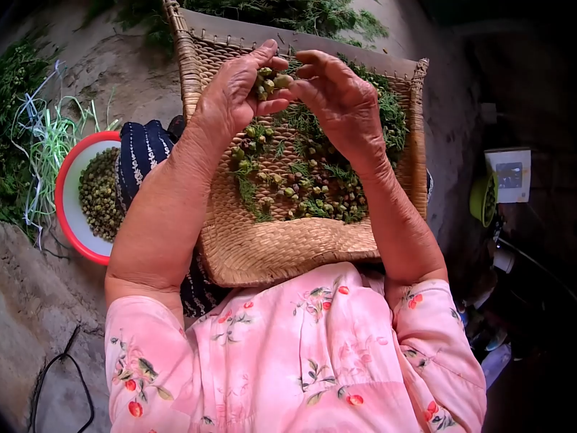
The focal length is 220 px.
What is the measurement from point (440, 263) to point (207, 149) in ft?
1.016

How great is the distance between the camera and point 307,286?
0.274 meters

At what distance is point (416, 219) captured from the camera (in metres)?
0.239

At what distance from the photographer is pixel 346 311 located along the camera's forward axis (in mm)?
231

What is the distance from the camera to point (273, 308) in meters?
0.235

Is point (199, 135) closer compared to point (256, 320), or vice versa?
point (199, 135)

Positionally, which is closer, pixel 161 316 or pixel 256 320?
pixel 161 316

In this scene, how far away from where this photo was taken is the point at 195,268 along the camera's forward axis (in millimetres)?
265

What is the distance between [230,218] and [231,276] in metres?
0.107

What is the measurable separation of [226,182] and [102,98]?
2.056 feet

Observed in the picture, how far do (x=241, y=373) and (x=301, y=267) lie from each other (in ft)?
0.581

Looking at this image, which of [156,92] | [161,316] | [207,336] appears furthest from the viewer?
[156,92]

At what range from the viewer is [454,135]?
3.843 ft

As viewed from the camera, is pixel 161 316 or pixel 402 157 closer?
pixel 161 316

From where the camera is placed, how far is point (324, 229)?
14.88 inches

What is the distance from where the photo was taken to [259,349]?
0.624 ft

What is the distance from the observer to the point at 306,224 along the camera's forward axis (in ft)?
1.270

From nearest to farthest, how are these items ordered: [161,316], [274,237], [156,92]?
[161,316], [274,237], [156,92]

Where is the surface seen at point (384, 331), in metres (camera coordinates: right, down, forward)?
(0.106, 0.124, 0.201)

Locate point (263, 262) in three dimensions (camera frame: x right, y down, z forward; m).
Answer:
(-0.039, 0.071, 0.340)

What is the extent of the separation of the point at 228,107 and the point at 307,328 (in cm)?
25.2

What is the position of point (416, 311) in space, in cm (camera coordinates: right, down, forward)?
(15.3, 11.1, 21.4)

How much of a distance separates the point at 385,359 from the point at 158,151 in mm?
319
